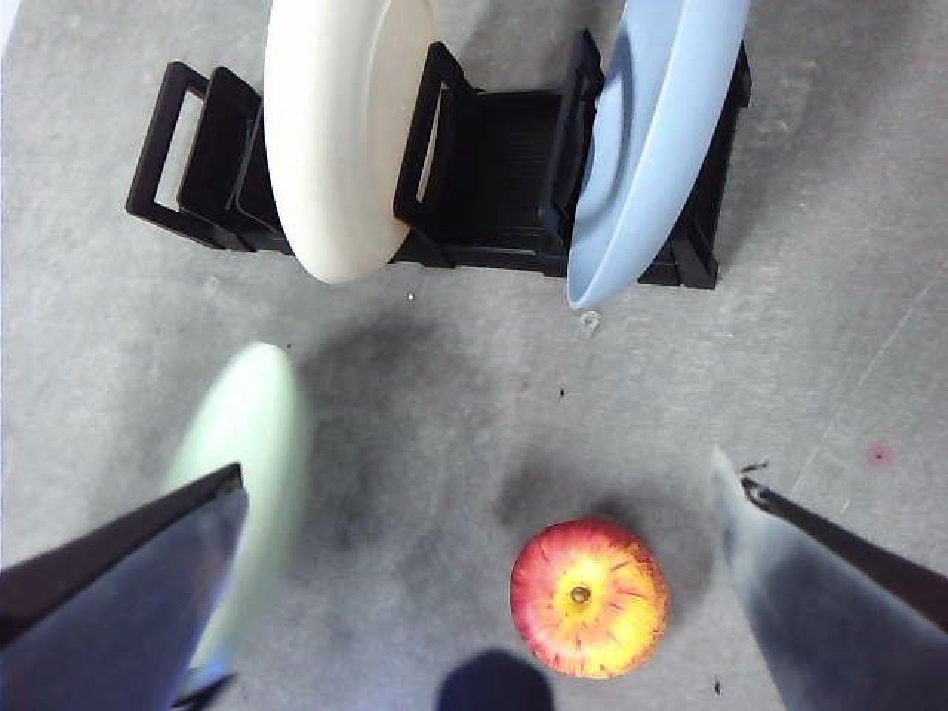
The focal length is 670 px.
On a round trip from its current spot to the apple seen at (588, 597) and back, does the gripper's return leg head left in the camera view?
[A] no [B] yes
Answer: B
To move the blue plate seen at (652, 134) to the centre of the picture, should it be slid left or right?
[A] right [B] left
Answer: B
